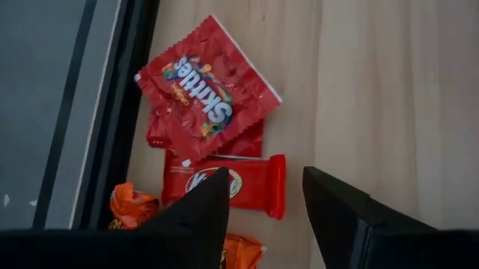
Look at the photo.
Planning a pinch grasp on the red pack at column 210, row 94: how wide is it?
1. 4 centimetres
2. 2 centimetres
3. 13 centimetres
4. 7 centimetres
4

Estimate the real-world distance between the candy at column 245, row 146 and the red pack at column 210, row 94.
1. 4 centimetres
2. 2 centimetres
1

